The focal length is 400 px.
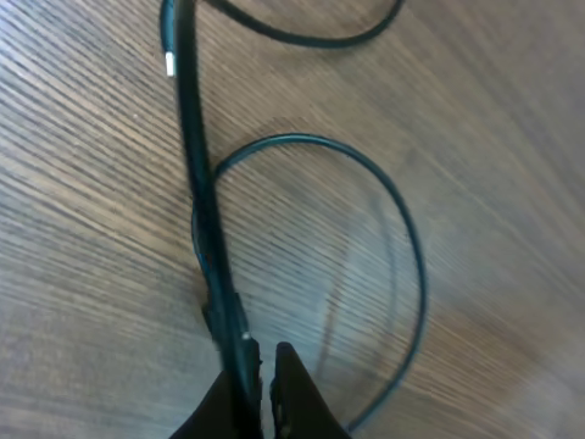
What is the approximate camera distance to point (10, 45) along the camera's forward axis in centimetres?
11.0

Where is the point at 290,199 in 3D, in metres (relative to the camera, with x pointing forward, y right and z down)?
(0.164, -0.001, -0.008)

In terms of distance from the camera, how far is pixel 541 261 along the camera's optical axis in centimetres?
25.7

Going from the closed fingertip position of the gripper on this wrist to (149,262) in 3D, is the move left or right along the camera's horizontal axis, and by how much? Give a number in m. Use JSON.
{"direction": "left", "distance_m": 0.046}

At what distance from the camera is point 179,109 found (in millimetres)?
136

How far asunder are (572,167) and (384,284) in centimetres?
15.2

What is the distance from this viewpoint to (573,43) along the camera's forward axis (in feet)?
0.75

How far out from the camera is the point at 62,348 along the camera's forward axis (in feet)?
0.44

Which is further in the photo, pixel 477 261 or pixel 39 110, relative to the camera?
pixel 477 261

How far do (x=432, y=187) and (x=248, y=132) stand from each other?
101 millimetres

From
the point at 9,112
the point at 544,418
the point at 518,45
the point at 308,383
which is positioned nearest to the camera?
the point at 308,383

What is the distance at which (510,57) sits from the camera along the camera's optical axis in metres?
0.21

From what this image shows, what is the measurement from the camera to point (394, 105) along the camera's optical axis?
7.04 inches

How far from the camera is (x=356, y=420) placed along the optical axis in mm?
208

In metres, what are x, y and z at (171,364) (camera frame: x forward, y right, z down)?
(0.153, -0.048, 0.057)

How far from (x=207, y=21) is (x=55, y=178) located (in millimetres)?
73

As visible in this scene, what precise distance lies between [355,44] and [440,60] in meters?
0.05

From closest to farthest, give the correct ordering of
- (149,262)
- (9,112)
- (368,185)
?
(9,112), (149,262), (368,185)

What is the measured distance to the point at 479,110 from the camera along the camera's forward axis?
0.20m

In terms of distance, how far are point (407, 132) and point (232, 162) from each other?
8.6 cm

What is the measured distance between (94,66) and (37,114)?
0.02m

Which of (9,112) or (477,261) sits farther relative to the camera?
(477,261)

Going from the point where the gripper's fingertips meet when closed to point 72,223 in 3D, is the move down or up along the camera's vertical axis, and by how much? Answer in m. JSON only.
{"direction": "up", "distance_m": 0.033}

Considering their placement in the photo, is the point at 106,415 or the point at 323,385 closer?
the point at 106,415

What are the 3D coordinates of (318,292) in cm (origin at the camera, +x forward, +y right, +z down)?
(18.0, 1.2, 3.3)

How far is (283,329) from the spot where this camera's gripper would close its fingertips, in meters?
0.08

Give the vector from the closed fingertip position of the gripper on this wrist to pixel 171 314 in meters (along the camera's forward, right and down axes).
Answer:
(0.055, -0.041, 0.002)
